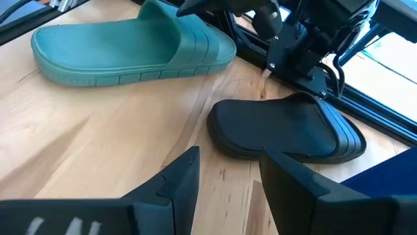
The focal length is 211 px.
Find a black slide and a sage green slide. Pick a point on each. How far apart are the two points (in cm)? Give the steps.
Black slide: pixel (286, 127), depth ≈ 30.2 cm
Sage green slide: pixel (130, 42), depth ≈ 29.5 cm
Difference in the image plane ≈ 25.2 cm
Depth difference = 30.2 - 29.5 = 0.7 cm
Distance = √(difference in the image plane² + depth difference²) = √(25.2² + 0.7²) = 25.2 cm
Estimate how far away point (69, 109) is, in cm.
23.0
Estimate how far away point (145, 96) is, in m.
0.28
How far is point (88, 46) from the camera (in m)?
0.27
